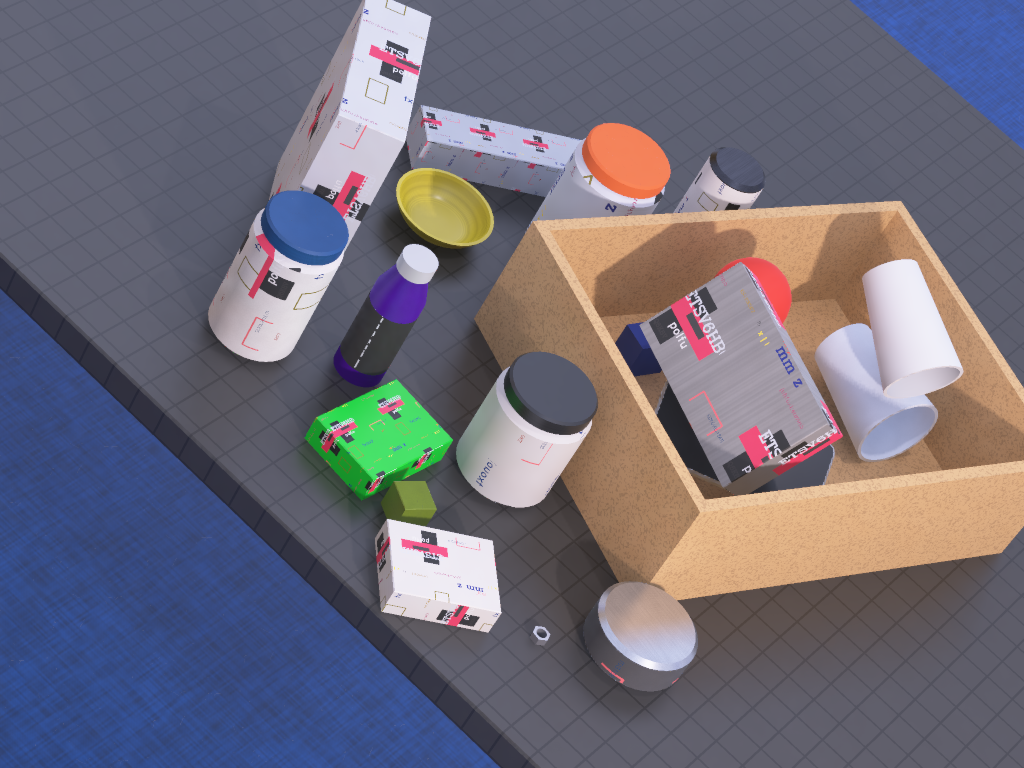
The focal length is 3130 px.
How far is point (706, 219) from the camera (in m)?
2.62
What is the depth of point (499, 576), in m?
2.41
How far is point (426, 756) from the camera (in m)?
3.48
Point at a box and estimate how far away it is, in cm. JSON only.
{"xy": [378, 439], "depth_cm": 241.7}
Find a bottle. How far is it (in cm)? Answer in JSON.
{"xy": [386, 318], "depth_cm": 243.5}
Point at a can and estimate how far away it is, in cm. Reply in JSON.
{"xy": [640, 636], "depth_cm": 238.2}
